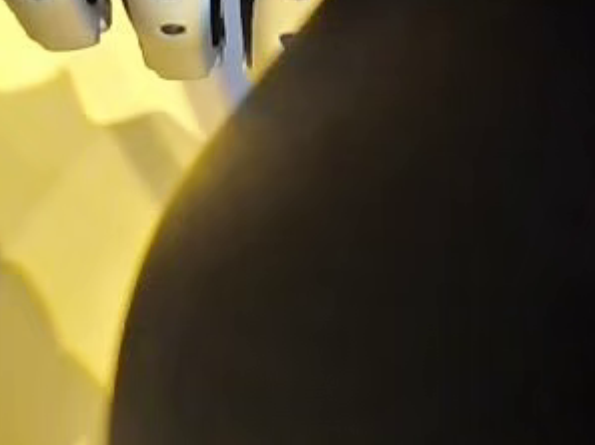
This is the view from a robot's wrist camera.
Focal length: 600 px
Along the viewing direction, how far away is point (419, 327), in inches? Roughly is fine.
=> ~3in
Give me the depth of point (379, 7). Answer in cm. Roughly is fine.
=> ~8cm
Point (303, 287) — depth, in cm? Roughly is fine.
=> ~8cm
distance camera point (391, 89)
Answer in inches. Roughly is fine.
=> ~3in
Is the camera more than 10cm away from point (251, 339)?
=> no
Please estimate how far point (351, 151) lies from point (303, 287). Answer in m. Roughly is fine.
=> ~0.02m
